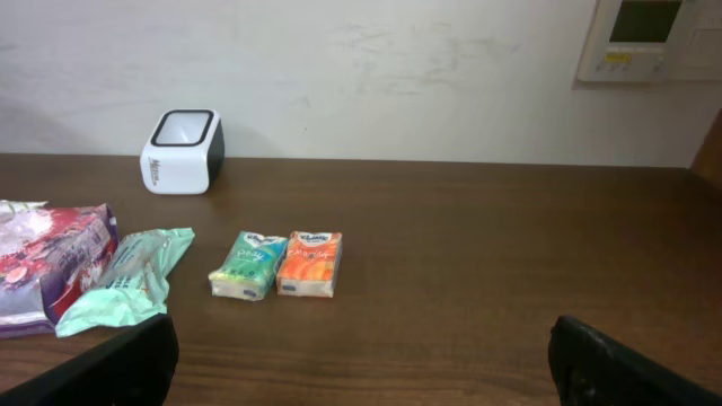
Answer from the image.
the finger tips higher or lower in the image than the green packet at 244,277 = lower
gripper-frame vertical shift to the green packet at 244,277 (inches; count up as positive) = -5
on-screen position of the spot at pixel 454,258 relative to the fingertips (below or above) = above
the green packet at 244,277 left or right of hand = left
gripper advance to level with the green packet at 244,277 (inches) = 8
